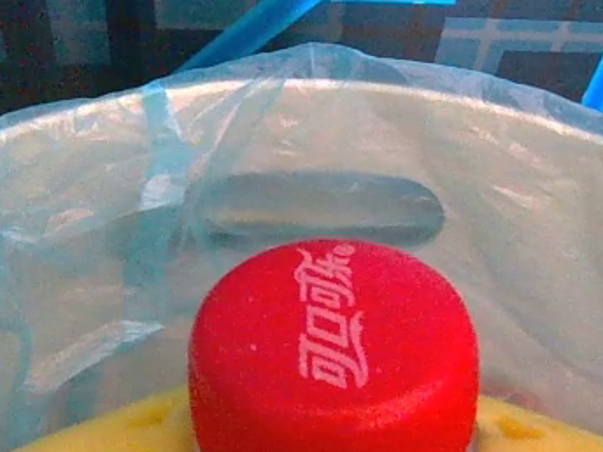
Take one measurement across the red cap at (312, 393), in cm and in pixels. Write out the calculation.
True size ≈ 2.9 cm
Edge pixels: (190, 393), (477, 393)
Apparent size = 477 − 190 = 287 px
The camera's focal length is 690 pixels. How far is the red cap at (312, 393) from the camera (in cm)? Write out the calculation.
Distance = focal length × true size / apparent size = 690 × 2.9 / 287 = 7.0 cm
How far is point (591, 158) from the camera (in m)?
0.161
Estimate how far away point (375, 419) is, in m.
0.061
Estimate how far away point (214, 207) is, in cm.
17.0
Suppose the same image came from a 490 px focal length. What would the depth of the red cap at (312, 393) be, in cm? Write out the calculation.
Distance = focal length × true size / apparent size = 490 × 2.9 / 287 = 5.0 cm
